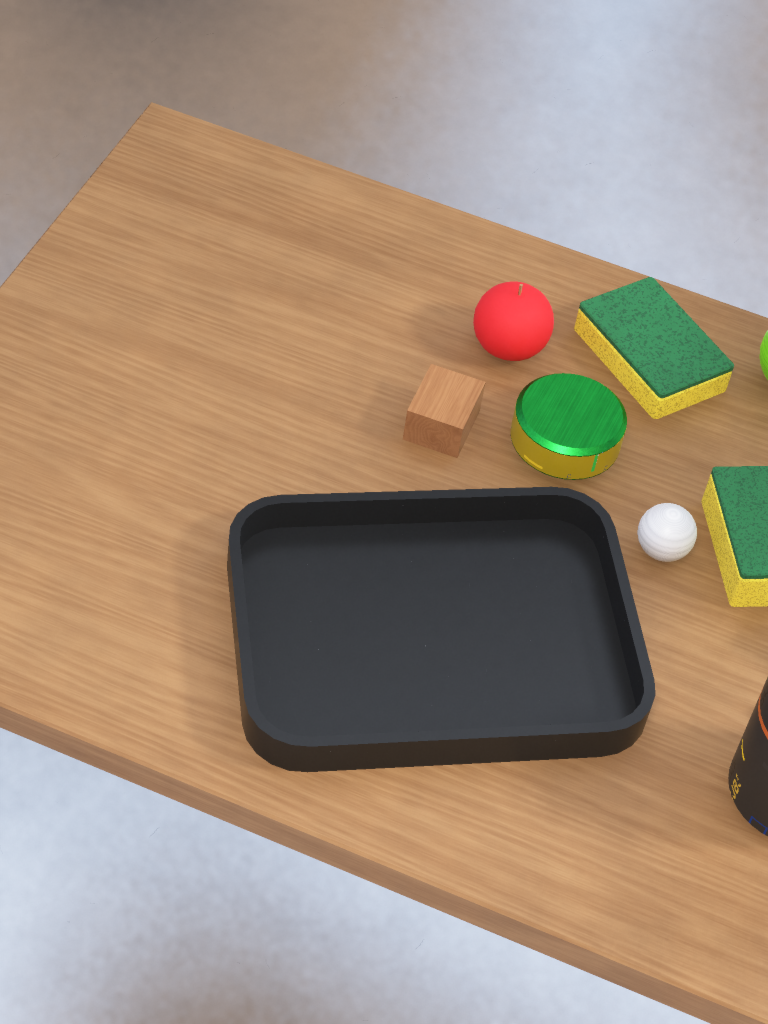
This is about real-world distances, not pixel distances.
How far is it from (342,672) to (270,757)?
88 mm

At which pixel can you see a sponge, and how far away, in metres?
(653, 347), 1.565 metres

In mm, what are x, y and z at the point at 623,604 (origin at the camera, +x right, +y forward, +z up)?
(167, 1397, -65)

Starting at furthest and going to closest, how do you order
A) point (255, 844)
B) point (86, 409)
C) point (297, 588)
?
point (255, 844)
point (86, 409)
point (297, 588)

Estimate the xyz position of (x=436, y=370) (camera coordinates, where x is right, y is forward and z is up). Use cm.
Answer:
(4.0, 152.2, 10.8)

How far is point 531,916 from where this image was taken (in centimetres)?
126.4

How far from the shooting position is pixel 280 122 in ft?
9.404

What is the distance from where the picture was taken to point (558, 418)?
58.99 inches

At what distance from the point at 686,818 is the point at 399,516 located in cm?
30.3

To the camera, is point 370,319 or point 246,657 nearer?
point 246,657

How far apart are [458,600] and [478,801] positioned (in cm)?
16.4

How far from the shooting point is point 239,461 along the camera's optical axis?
1.485 metres

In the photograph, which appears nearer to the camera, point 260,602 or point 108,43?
point 260,602

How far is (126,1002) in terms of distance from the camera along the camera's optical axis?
1970 millimetres

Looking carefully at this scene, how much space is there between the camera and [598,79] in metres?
3.007

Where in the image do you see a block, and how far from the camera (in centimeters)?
(443, 410), 149.5 centimeters

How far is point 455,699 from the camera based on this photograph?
4.469 feet

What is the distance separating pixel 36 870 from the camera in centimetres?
205.4

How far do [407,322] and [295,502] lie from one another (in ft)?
0.789
